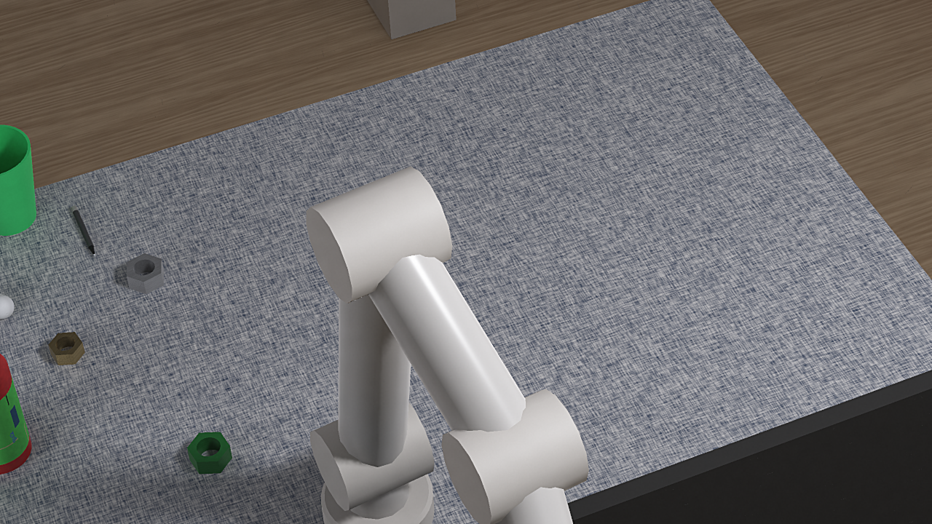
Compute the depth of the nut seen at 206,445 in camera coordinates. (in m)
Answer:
Approximately 2.19 m.
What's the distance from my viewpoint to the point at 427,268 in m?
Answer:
Roughly 1.73 m from the viewpoint.
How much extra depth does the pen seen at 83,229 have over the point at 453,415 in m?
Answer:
By about 0.68 m.
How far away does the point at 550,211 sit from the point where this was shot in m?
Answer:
Looks like 2.42 m.
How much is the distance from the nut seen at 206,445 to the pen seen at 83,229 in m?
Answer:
Estimated: 0.36 m.
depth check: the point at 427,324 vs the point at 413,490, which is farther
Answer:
That would be the point at 413,490.
